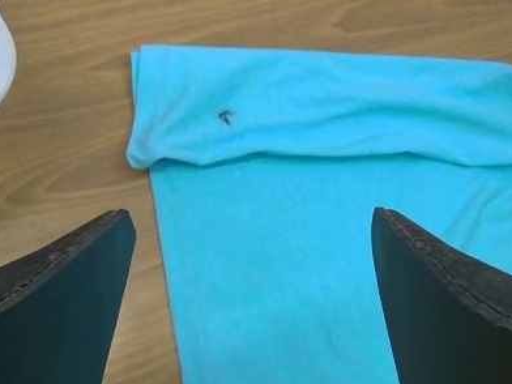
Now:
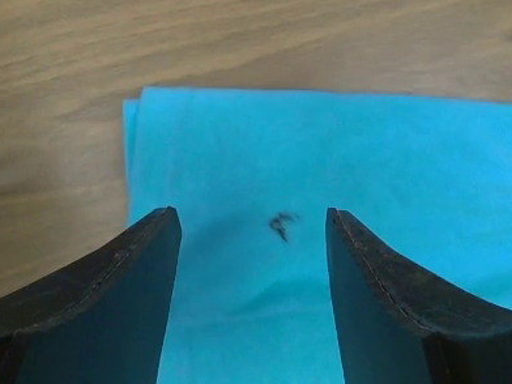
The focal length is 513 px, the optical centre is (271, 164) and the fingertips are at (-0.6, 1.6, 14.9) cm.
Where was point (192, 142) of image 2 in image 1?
[171, 74]
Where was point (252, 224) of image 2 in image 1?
[208, 116]
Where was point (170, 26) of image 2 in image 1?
[151, 23]
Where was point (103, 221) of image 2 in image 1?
[118, 123]
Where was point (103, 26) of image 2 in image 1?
[114, 23]
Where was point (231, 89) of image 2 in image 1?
[191, 46]
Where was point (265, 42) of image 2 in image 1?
[205, 29]
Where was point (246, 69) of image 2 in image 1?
[196, 41]
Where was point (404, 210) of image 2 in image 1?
[295, 107]
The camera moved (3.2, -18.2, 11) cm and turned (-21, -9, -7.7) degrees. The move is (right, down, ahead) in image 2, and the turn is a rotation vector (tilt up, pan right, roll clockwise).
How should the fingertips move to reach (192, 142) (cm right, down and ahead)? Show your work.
In image 1: (171, 74)
Lens distortion: small
Without the rotation = (171, 74) rotated by (21, 9, 7.7) degrees = (273, -149)
Disparity in y = -149 - 142 = -291 px
Pixels from centre = -149 - 164 = -313 px
Depth = (focal length * move down - pixels from centre * move ahead) / disparity = (513 * (-18.2) - (-313) * 11) / (-291) = (-9336.6 - (-3443)) / (-291) = -5893.6 / (-291) = 20.3 cm
Right of the camera = (x - centre x) * depth / focal length = (192 - 271) * 20.3 / 513 = -3.1 cm
Down from the camera = (y - centre y) * depth / focal length = (142 - 164) * 20.3 / 513 = -0.9 cm
From the fingertips = (right, down, depth) - fingertips = (-3.1, -0.9, 20.3) - (-0.6, 1.6, 14.9) = (-2.5, -2.5, 5.4) cm
Would the fingertips close on that exact spot? no
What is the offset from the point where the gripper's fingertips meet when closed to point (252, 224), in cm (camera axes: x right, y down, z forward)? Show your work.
In image 1: (208, 116)
Lens distortion: small
Without the rotation = (208, 116) rotated by (21, 9, 7.7) degrees = (309, -92)
Disparity in y = -92 - 224 = -316 px
Pixels from centre = -92 - 164 = -256 px
Depth = (focal length * move down - pixels from centre * move ahead) / disparity = (513 * (-18.2) - (-256) * 11) / (-316) = (-9336.6 - (-2816)) / (-316) = -6520.6 / (-316) = 20.6 cm
Right of the camera = (x - centre x) * depth / focal length = (252 - 271) * 20.6 / 513 = -0.8 cm
Down from the camera = (y - centre y) * depth / focal length = (224 - 164) * 20.6 / 513 = 2.4 cm
From the fingertips = (right, down, depth) - fingertips = (-0.8, 2.4, 20.6) - (-0.6, 1.6, 14.9) = (-0.2, 0.8, 5.7) cm
Would the fingertips close on that exact spot? no
